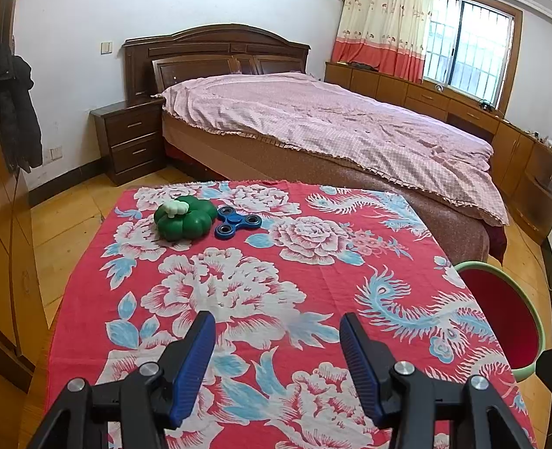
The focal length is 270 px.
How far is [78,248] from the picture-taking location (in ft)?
3.587

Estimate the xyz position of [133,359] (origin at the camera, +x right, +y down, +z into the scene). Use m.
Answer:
(-0.142, 0.129, 0.212)

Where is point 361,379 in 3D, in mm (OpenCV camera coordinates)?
(30, 54, 79)

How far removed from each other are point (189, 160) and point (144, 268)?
1.391 metres

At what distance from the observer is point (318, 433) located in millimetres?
172

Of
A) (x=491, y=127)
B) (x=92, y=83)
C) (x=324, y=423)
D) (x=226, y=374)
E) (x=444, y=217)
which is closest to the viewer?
(x=324, y=423)

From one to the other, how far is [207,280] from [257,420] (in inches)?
6.76

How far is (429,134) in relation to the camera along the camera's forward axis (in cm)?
136.3

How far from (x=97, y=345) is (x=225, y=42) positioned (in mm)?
2466

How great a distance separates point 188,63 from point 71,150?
3.592 feet

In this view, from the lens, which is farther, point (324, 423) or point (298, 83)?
point (298, 83)

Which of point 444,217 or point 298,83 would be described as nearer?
point 444,217

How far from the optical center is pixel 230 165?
1.308m

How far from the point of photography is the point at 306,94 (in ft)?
6.153

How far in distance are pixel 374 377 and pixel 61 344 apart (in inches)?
12.30

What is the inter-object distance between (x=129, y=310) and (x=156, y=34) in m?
2.116

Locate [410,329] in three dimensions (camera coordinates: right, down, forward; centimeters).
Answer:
(15.5, 11.8, 26.3)

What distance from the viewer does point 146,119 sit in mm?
1511

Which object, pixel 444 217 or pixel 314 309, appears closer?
pixel 314 309

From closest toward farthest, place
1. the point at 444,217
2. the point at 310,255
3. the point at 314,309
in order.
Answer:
1. the point at 314,309
2. the point at 310,255
3. the point at 444,217

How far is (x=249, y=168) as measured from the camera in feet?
3.998

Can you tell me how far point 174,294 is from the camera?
0.933 feet

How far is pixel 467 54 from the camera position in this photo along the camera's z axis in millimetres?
2241
